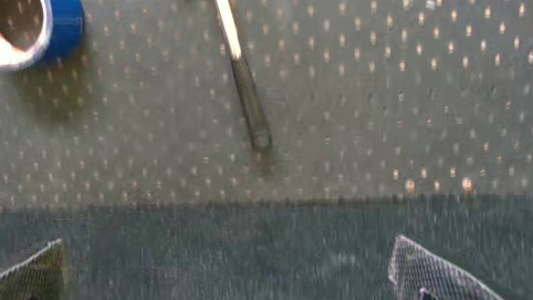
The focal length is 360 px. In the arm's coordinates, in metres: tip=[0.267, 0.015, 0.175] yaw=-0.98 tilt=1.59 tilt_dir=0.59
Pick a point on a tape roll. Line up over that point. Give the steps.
Tape roll: pixel (9, 6)
Spot straight below the gripper: below the picture
Gap right in the picture ≈ -0.197 m
Gap up in the picture ≈ 0.259 m
Picture right, in the arm's axes = (cos(yaw), sin(yaw)) = (cos(-0.98), sin(-0.98)) = (0.557, -0.830)
Picture up, in the arm's axes = (-sin(yaw), cos(yaw)) = (0.830, 0.557)
Move = gap right × picture right + gap up × picture up = -0.197 × (0.557, -0.830) + 0.259 × (0.830, 0.557) = (0.105, 0.308) m
Goal = tip + move = (0.267, 0.015) + (0.105, 0.308) = (0.372, 0.323) m
Distance to move = √(0.105² + 0.308²) = 0.325 m
Lined up already (within 0.02 m)? 0.325 ≥ 0.02, so no
